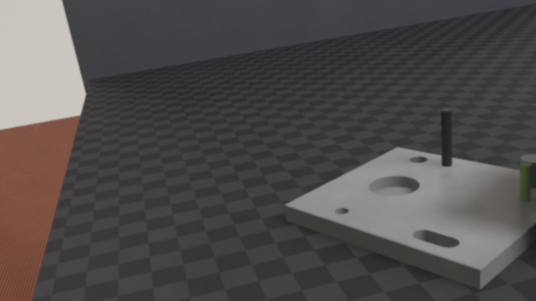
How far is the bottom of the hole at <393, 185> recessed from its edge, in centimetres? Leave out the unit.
0.7

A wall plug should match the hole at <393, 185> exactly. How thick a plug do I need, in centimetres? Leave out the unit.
3.1

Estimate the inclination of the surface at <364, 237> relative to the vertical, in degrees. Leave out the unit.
1

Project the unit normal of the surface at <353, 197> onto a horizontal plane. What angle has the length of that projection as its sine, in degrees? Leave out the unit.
0

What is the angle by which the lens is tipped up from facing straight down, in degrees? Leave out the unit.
71

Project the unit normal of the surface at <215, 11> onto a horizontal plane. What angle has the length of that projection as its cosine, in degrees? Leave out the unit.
0

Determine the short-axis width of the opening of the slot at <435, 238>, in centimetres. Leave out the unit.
1.1

